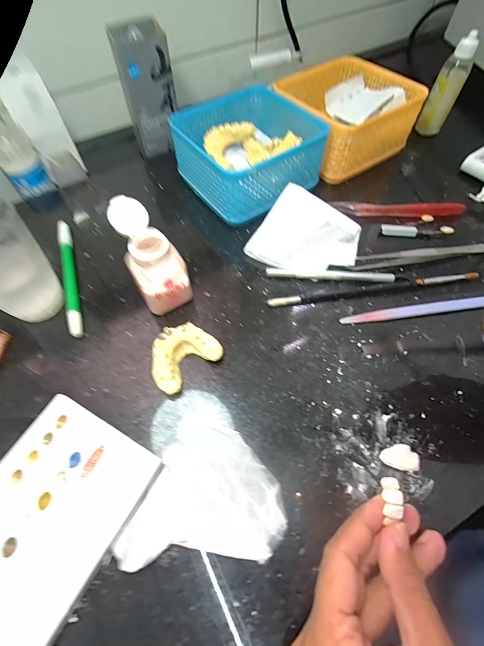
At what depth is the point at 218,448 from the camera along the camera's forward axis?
21.8 cm

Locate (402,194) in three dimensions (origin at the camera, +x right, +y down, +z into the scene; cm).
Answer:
(33.7, -27.2, 66.2)

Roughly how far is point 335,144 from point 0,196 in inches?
15.44

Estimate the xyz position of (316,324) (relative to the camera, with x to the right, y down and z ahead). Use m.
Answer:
(0.064, 0.002, 0.268)

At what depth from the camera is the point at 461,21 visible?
1.724ft

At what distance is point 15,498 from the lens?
0.625 feet

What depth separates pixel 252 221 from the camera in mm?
332

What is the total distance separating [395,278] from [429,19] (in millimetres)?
660

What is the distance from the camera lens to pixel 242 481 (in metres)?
0.207

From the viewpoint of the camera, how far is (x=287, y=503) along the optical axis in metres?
0.201

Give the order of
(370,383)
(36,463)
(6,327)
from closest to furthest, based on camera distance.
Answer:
1. (36,463)
2. (370,383)
3. (6,327)

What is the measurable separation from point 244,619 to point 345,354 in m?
0.182

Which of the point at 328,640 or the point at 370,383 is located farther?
the point at 370,383

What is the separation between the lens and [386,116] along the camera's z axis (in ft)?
1.077

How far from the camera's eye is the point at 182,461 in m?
0.213

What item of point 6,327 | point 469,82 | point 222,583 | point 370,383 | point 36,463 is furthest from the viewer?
point 469,82

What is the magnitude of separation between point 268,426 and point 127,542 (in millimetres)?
114

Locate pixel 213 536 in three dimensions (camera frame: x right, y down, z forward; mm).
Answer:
(-18, 131, 190)

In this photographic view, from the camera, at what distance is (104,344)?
25.9 centimetres

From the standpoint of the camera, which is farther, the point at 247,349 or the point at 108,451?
the point at 247,349

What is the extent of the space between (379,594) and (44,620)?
184mm

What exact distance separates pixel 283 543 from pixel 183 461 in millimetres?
79

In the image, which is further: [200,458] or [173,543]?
[200,458]
